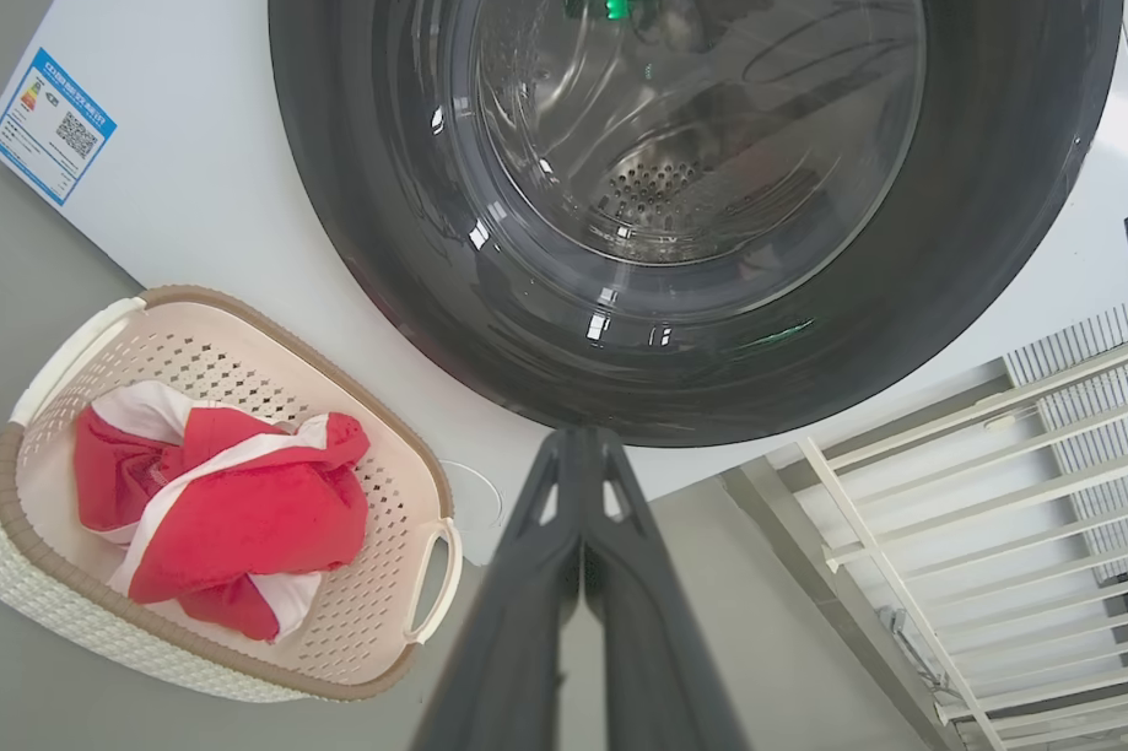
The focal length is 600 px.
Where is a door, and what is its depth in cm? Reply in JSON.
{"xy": [1021, 165], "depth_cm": 33.8}
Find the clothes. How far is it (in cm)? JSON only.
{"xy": [247, 519], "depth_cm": 37.6}
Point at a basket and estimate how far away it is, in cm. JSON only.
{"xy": [27, 581], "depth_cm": 28.5}
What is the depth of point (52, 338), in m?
0.458
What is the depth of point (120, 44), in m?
0.403
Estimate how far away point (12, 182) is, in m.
0.485
